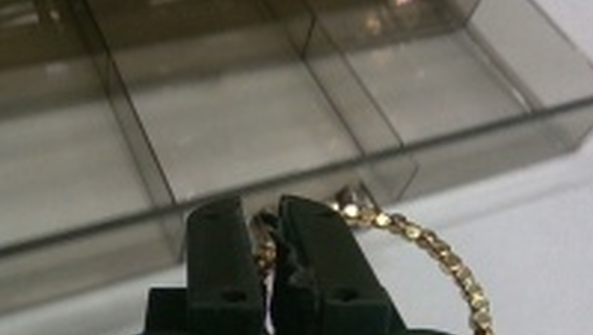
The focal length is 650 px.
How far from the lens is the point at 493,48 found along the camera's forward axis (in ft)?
0.86

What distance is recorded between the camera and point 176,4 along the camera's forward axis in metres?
0.24

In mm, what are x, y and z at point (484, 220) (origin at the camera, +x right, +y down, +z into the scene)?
(58, 17, 213)

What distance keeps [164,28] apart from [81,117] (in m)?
0.05

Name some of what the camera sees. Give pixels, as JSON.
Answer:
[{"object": "gold chain bracelet", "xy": [464, 300]}]

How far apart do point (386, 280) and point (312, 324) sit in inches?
4.43

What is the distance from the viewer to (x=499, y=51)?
0.855 ft

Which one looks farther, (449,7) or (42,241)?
(449,7)

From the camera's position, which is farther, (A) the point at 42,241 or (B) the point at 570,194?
(B) the point at 570,194

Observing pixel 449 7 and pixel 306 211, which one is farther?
pixel 449 7

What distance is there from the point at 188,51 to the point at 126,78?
0.03 metres

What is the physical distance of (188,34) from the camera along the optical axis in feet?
0.77

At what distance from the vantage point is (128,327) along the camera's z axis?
0.528 ft

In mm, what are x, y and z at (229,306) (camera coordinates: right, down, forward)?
(-8, 17, 77)

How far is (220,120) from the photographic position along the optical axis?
8.41 inches

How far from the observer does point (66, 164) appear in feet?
0.61

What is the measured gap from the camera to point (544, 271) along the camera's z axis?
0.21m
